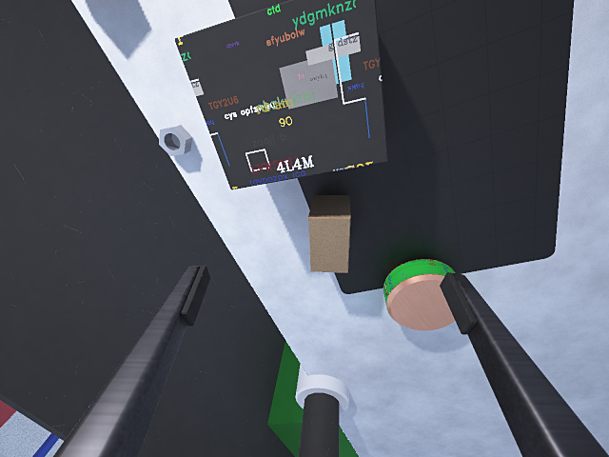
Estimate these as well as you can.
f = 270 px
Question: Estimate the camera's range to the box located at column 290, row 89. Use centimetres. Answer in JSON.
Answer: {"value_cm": 17}

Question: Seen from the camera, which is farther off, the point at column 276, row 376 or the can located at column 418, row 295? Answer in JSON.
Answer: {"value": "point at column 276, row 376"}

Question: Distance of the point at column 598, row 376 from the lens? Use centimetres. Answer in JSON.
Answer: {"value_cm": 36}

